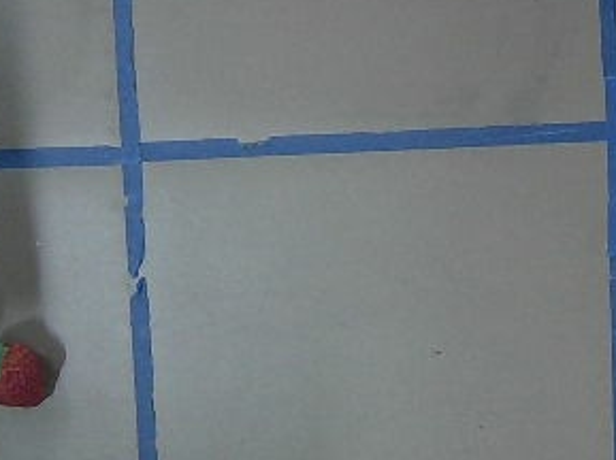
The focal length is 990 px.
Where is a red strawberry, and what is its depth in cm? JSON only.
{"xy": [11, 378], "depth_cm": 47.5}
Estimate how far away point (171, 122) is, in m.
0.494
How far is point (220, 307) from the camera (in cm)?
49.8
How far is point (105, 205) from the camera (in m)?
0.496
